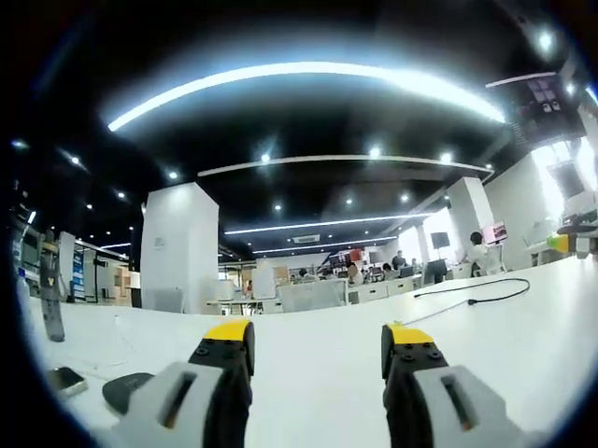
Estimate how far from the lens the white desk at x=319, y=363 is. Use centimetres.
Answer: ~30.7 cm
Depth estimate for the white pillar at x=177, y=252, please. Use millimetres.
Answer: ~2264 mm
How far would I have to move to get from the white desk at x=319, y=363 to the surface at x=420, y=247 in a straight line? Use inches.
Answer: ~258.6 in
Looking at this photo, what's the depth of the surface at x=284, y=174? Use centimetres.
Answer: ~354.1 cm
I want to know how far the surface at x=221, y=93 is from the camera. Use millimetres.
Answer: ~1680 mm
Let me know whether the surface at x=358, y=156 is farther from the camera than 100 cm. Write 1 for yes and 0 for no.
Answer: 1
